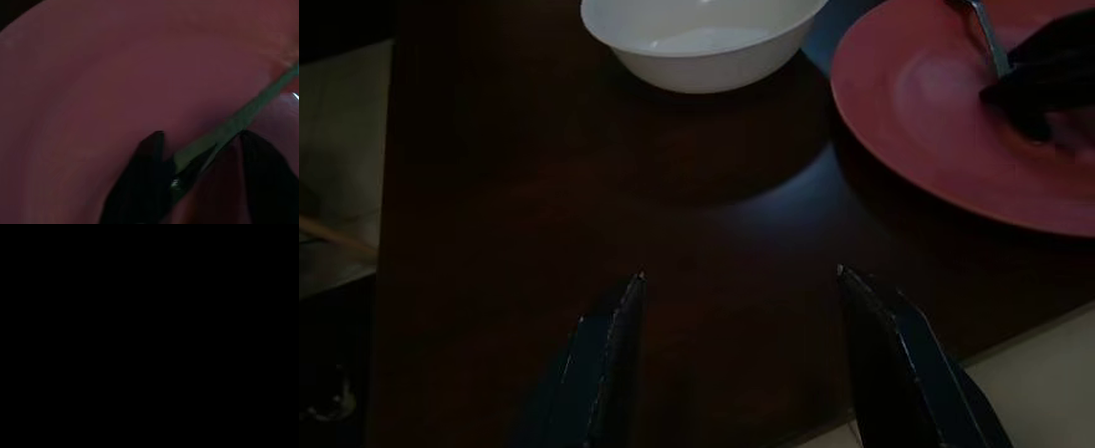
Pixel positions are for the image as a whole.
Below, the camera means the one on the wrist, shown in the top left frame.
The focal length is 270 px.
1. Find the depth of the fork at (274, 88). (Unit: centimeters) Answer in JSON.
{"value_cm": 11.3}
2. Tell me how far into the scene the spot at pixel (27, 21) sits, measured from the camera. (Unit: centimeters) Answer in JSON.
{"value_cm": 11.1}
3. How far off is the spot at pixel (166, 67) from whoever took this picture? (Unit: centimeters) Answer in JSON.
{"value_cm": 12.0}
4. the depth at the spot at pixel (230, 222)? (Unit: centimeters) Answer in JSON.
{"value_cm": 9.8}
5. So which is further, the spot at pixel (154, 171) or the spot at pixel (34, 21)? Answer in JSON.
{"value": "spot at pixel (34, 21)"}
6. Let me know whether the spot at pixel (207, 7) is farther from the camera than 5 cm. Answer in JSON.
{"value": true}
